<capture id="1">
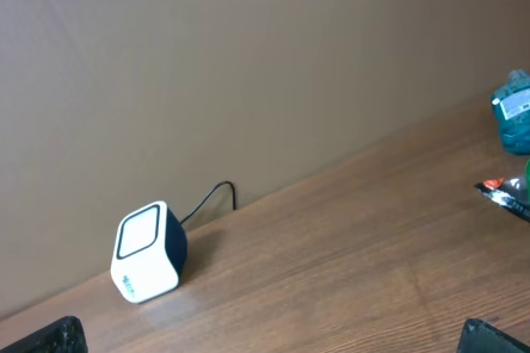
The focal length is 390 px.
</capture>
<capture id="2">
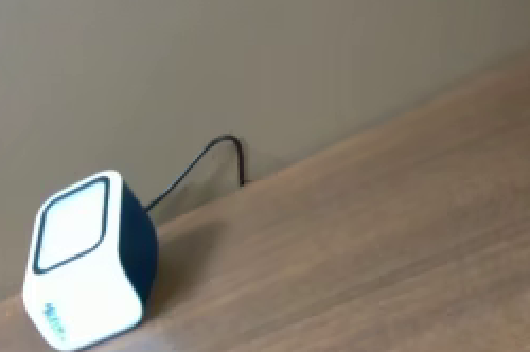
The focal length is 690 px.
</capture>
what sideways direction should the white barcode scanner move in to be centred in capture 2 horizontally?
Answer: right
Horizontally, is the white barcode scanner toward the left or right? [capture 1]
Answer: left
